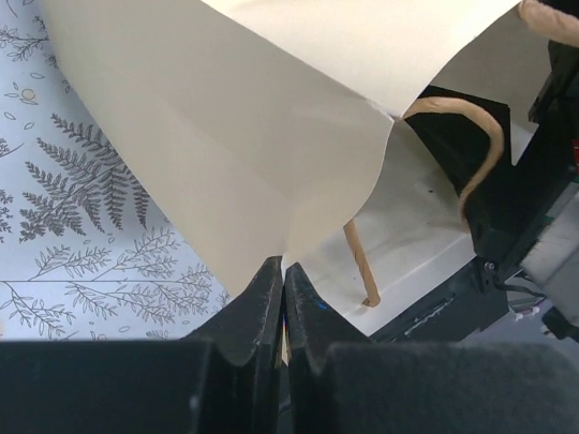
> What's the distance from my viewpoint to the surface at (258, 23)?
10.8 cm
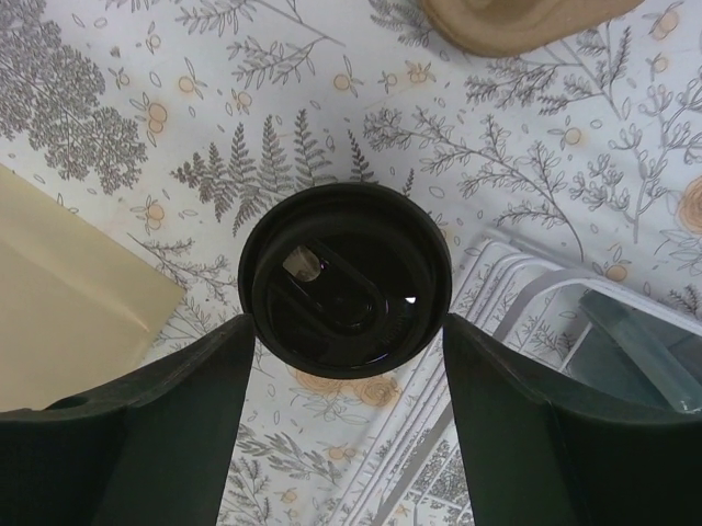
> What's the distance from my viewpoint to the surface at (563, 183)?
25.4 cm
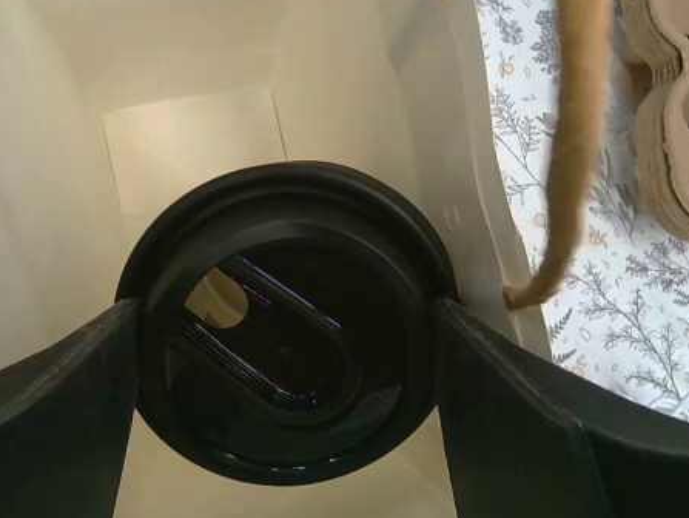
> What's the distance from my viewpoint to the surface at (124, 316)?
12.7 cm
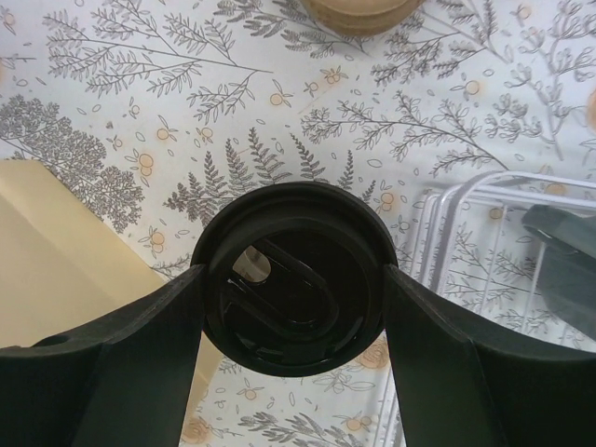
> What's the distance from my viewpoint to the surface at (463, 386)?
7.5 cm
